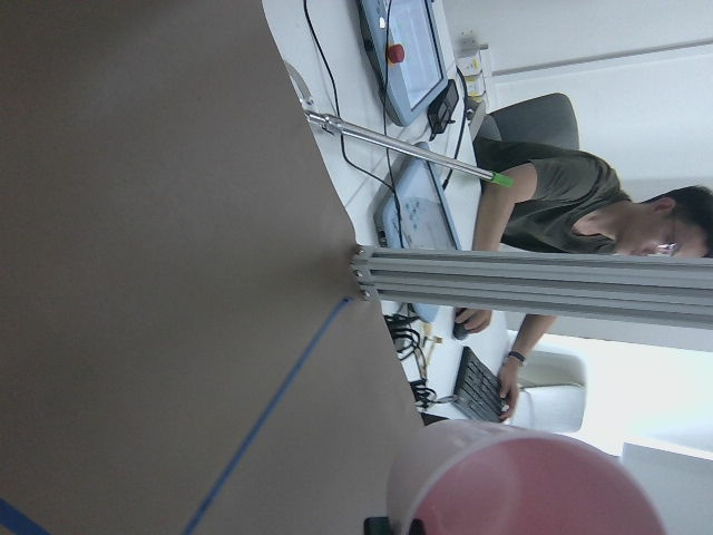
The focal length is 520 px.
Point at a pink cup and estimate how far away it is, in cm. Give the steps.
Position in the image: (516, 482)
Opposite edges: (389, 477), (630, 477)
Span in the image = 630 − 389 = 241 px
Physical span ≈ 8.7 cm
Distance = focal length × physical span ÷ span in the image = 520 × 8.7 ÷ 241 = 18.8 cm
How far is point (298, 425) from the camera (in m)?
0.540
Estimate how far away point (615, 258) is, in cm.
47.0
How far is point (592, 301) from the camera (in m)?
0.485
